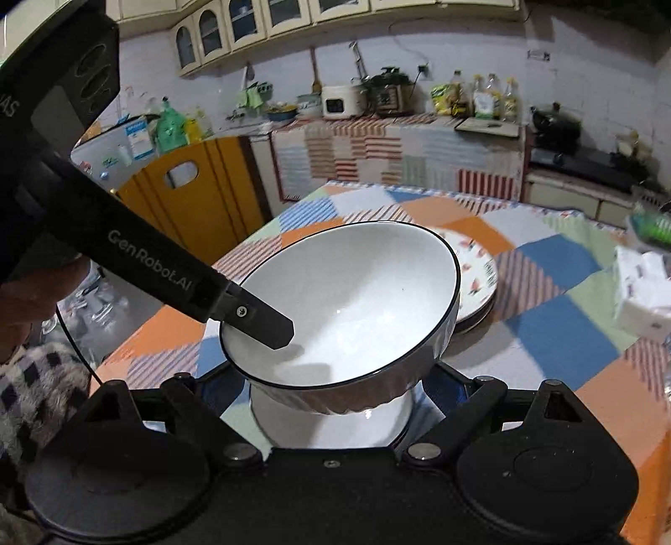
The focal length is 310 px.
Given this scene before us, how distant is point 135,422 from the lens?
62 millimetres

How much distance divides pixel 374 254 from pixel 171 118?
2.479 m

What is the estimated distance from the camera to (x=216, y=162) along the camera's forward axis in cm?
67.8

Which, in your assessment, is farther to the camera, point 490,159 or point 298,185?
point 298,185

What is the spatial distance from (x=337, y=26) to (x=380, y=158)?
84.8 centimetres

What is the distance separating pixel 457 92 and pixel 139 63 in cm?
213.9

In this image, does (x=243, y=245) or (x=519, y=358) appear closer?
(x=519, y=358)

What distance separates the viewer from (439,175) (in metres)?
1.233

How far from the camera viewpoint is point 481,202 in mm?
562

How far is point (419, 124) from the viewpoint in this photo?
1185mm

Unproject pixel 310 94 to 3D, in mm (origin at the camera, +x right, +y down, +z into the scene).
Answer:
(-121, -1179, 1594)

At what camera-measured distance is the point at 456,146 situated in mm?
1110

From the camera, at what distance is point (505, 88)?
1110 mm

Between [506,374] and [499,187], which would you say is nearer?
[506,374]

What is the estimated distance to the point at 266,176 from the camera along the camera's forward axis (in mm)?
1773

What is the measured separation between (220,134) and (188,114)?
359 mm

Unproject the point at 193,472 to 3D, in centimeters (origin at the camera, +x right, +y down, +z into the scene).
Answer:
(-2.6, 3.4, 4.8)

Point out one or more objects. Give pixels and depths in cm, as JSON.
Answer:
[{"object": "rabbit plate", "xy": [478, 273], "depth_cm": 35.1}]
